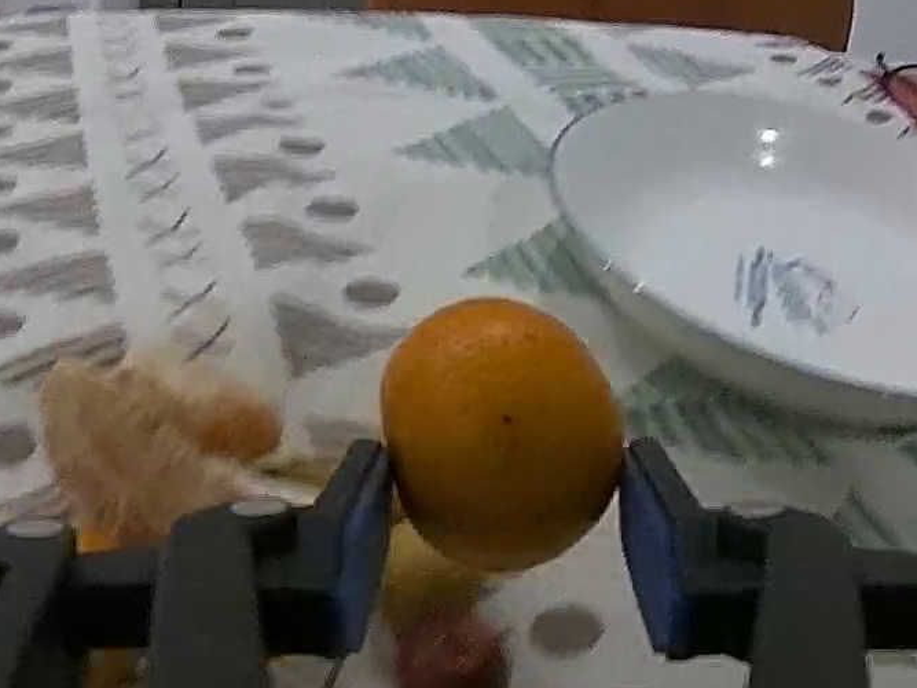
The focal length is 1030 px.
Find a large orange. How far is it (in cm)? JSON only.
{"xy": [503, 423], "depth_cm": 14.0}
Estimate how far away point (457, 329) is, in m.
0.149
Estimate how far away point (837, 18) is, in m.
0.906
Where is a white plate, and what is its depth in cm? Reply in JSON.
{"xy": [839, 274], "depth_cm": 39.7}
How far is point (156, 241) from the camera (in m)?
0.334
